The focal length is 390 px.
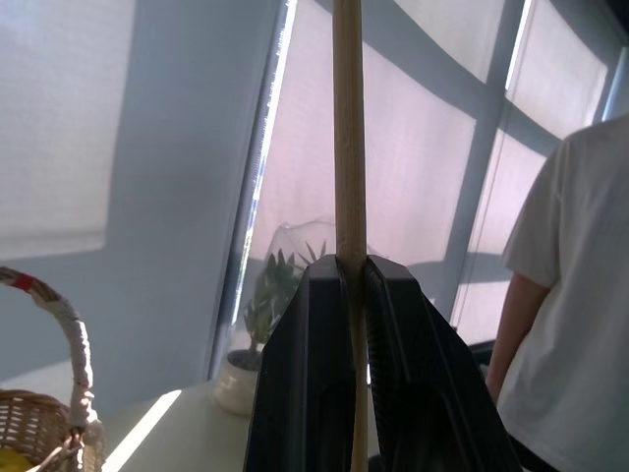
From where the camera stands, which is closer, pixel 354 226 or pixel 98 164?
pixel 354 226

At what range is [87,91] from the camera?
0.620 metres

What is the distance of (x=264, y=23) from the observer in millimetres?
813

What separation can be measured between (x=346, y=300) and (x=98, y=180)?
2.325ft

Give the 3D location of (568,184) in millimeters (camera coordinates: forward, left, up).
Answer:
(684, -450, 97)

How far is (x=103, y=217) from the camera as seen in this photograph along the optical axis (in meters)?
0.687

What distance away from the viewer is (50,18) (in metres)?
0.563

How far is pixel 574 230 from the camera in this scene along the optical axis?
66.9 cm

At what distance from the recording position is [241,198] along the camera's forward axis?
881mm

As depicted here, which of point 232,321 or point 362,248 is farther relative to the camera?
point 232,321

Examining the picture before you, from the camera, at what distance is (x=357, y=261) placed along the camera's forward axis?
0.096 metres

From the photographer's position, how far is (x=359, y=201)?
0.097 metres

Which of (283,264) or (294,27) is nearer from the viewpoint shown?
(283,264)

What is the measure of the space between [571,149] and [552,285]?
25.1 cm

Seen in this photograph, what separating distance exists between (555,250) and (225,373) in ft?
2.050

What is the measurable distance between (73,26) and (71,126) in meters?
0.149

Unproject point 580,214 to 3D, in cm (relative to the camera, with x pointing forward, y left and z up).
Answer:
(66.2, -45.5, 4.2)

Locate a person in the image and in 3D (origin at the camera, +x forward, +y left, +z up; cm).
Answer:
(580, 295), at (64.5, -44.4, -9.4)
